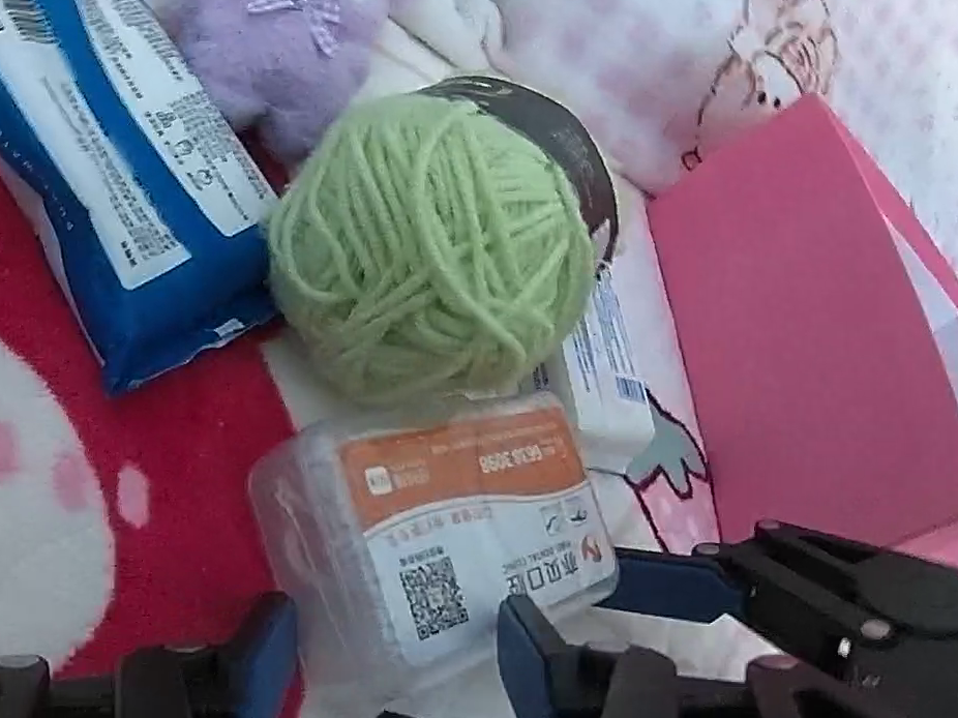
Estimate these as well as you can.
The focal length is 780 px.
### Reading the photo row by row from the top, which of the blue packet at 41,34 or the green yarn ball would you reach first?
the blue packet

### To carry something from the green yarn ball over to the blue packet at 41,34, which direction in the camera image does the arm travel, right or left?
left

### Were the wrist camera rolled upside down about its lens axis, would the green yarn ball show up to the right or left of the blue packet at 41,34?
left

